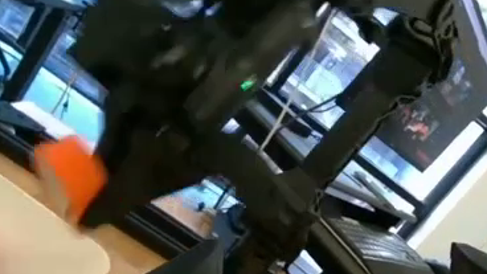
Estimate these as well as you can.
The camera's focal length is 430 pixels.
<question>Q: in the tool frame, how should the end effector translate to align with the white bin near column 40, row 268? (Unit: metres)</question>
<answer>left by 0.215 m and down by 0.124 m</answer>
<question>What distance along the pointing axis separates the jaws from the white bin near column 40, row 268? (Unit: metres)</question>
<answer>0.203 m</answer>
